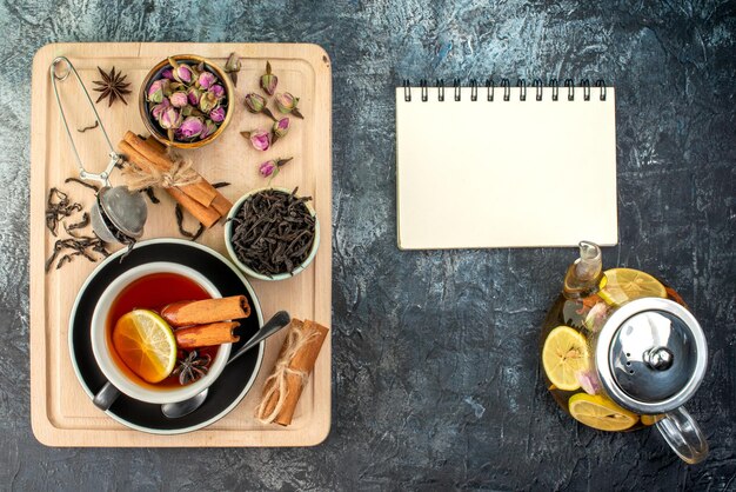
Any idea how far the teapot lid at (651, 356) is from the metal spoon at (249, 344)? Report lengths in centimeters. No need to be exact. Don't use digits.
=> thirty-two centimetres
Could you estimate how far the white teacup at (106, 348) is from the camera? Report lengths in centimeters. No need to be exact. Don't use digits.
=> eighty-seven centimetres
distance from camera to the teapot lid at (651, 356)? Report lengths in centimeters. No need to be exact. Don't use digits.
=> eighty-nine centimetres
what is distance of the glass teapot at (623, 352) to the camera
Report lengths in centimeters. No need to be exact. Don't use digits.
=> ninety centimetres
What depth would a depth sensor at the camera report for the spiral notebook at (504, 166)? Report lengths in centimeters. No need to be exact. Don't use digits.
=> one hundred two centimetres
